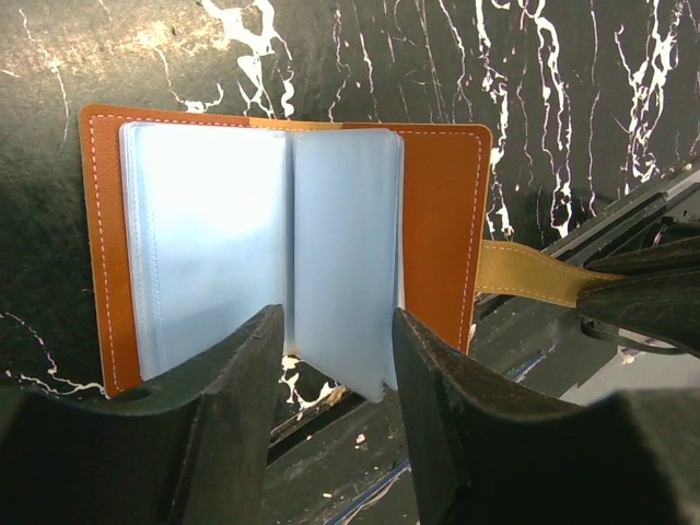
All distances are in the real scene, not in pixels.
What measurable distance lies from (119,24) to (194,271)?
0.282 feet

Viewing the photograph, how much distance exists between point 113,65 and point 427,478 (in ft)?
0.510

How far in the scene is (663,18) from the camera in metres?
0.309

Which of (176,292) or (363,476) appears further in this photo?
(363,476)

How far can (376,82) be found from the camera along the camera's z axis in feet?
0.642

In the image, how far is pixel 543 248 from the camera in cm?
29.5

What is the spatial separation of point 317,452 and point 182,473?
7.45 inches

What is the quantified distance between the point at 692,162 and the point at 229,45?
1.428ft

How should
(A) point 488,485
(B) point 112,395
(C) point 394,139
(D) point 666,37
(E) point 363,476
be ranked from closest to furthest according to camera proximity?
1. (A) point 488,485
2. (C) point 394,139
3. (B) point 112,395
4. (E) point 363,476
5. (D) point 666,37

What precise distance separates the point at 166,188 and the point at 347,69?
95 mm

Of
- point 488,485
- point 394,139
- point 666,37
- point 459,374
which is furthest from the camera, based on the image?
point 666,37

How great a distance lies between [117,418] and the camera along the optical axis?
0.042 m

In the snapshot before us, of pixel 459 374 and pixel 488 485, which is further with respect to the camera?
pixel 459 374

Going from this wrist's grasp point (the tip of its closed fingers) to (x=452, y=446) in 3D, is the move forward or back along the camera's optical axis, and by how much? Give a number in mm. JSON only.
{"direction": "back", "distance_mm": 75}

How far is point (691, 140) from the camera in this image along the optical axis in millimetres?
380

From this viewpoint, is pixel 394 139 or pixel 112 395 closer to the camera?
pixel 394 139

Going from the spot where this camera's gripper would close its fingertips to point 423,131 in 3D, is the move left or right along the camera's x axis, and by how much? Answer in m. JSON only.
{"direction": "right", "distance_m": 0.031}

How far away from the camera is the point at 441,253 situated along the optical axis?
0.161 m

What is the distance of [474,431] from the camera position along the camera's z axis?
0.063 meters

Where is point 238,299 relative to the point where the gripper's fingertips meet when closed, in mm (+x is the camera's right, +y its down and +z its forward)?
(-39, -5, 22)

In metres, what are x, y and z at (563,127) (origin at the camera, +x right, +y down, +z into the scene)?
(0.145, -0.090, 0.277)

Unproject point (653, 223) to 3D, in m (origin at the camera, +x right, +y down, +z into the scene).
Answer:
(0.269, -0.037, 0.366)

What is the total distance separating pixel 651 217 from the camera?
36.8 cm

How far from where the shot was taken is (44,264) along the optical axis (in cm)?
14.3

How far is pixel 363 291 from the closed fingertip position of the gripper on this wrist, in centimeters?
1.5

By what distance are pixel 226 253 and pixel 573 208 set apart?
25.5 centimetres

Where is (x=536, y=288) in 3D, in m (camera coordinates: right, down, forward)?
(0.071, 0.008, 0.155)
